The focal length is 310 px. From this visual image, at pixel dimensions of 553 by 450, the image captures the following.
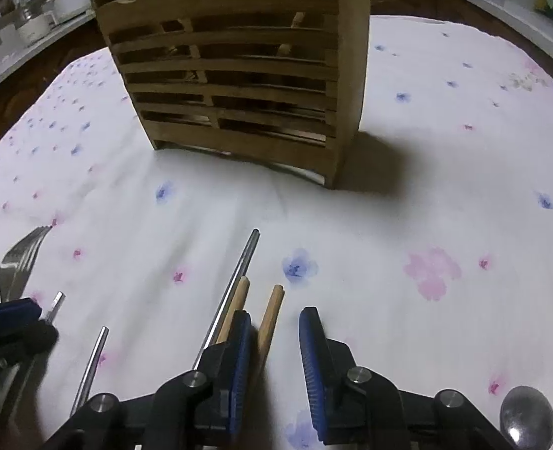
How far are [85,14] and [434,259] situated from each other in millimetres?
1675

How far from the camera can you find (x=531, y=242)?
0.13m

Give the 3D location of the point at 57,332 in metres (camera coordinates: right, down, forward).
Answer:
(-0.117, 0.056, 0.126)

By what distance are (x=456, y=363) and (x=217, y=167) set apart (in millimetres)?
168

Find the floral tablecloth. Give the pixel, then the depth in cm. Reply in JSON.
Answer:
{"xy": [441, 177], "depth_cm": 16.6}

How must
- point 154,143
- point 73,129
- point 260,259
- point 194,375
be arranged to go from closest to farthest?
1. point 194,375
2. point 260,259
3. point 154,143
4. point 73,129

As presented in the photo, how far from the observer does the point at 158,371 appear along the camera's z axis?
114mm

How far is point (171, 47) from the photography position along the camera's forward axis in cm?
14.2

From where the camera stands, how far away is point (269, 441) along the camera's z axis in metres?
0.09

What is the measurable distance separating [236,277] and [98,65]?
1.540 feet

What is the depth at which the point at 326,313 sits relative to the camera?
0.408 ft

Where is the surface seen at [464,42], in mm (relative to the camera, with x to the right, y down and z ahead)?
(252, -247, 303)

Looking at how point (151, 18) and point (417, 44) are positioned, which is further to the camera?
point (417, 44)

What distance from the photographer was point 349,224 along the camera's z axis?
15.2 centimetres

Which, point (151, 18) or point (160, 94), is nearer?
point (151, 18)

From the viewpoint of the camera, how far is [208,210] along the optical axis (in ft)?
0.55

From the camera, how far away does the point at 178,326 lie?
0.13 m

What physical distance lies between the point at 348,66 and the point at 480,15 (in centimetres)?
75.1
